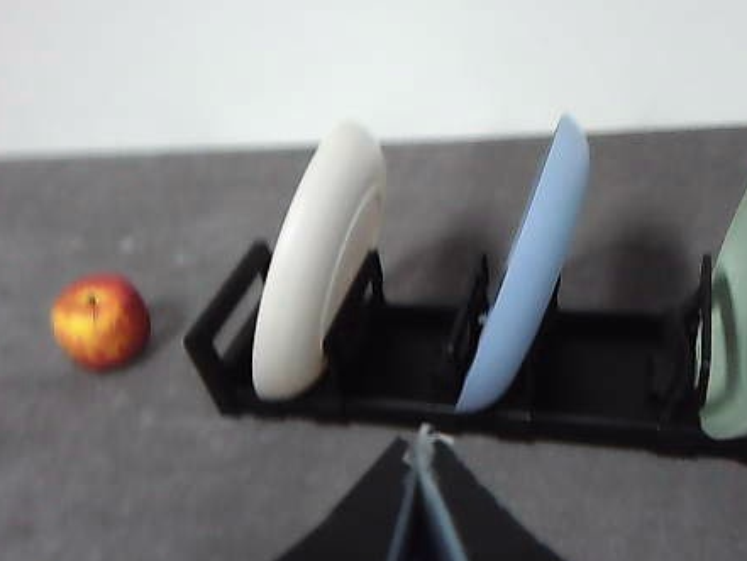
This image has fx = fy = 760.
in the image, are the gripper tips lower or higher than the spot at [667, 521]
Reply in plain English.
In the image, the gripper tips appear higher than the spot at [667, 521].
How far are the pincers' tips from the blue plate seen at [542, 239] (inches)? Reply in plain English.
10.4 inches, roughly.
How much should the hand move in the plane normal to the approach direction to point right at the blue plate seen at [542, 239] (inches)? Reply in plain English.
Go 2.3 inches to the right and 1.4 inches down.
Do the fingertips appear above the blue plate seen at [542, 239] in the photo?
No.
